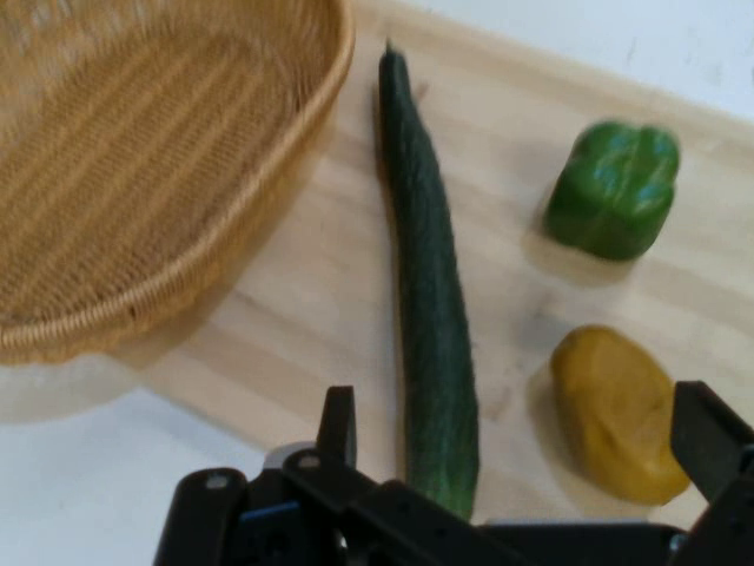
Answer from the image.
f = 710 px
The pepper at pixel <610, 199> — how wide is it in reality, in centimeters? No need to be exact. ~6 centimeters
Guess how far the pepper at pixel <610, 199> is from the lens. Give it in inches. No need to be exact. ~15 inches
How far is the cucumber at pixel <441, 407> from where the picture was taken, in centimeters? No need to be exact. ~35 centimeters
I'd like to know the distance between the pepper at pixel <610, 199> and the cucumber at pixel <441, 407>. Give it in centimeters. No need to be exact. ~14 centimeters
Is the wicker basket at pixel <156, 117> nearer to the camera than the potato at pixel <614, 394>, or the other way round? the potato
